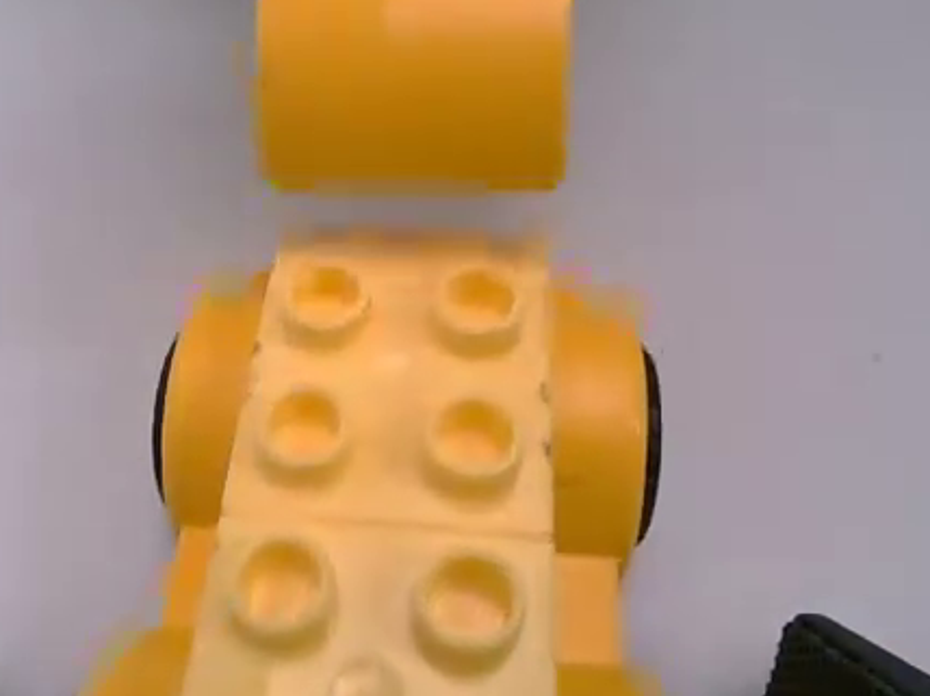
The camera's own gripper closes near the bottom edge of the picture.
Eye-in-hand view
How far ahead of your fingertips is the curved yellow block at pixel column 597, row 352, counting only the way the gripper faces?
Looks like 0.7 in.

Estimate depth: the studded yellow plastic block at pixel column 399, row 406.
3.4 in.

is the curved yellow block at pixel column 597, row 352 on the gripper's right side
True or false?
true

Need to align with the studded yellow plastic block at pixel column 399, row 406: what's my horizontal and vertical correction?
Translate 0.1 in to the right and 1.2 in up.

